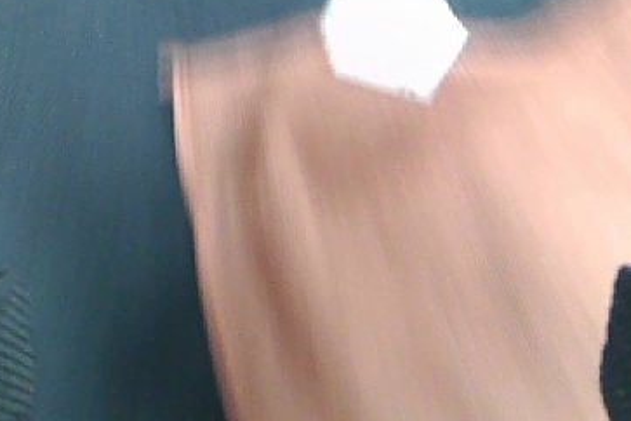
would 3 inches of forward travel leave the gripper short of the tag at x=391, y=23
yes

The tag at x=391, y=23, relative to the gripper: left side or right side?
The tag at x=391, y=23 is positioned to the gripper's right.

